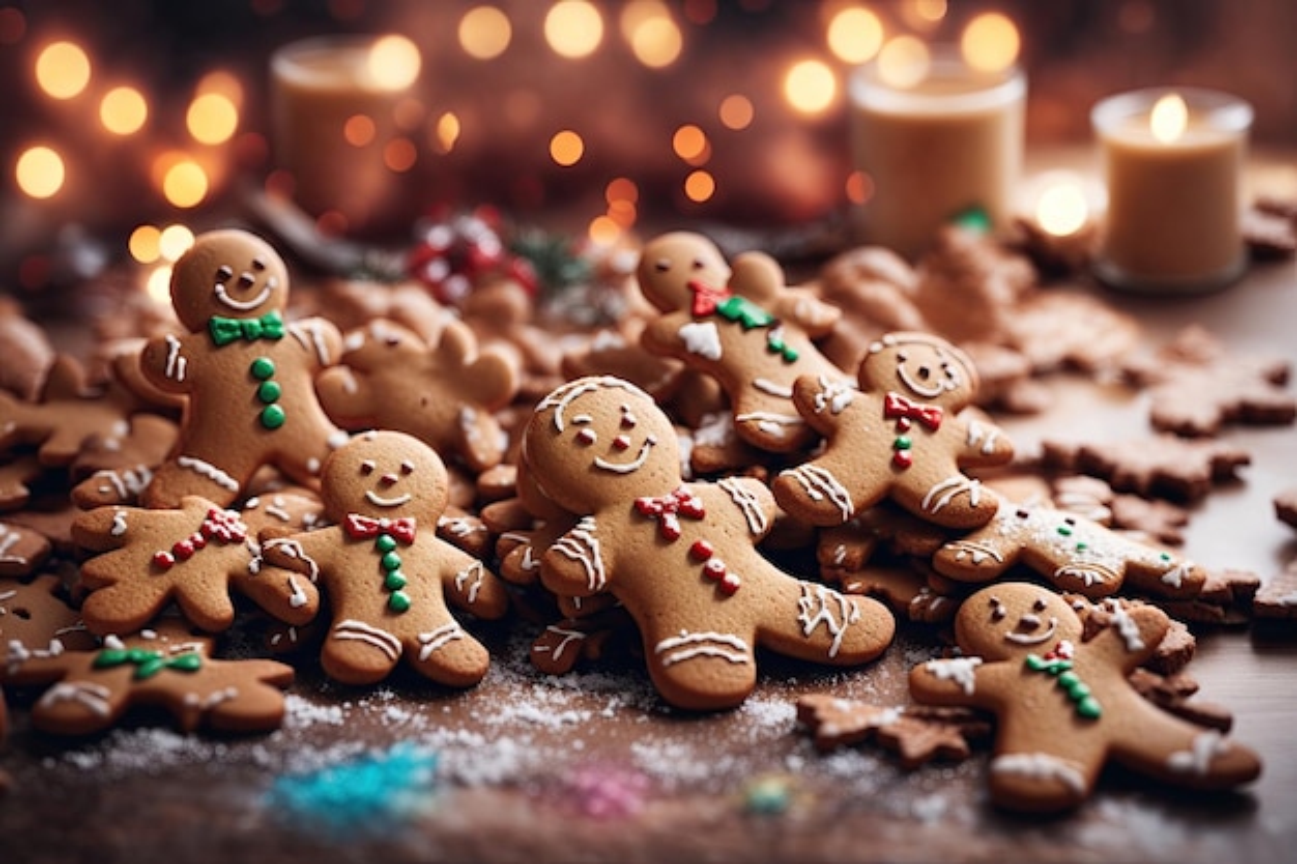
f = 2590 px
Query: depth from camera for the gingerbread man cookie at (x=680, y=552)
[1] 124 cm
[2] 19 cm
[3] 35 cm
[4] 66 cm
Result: [4]
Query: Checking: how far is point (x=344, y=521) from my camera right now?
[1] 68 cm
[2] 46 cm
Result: [1]
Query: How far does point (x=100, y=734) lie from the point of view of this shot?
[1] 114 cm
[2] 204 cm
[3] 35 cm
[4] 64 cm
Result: [4]
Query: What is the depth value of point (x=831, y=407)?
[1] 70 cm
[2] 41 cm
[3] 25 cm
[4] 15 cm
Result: [1]
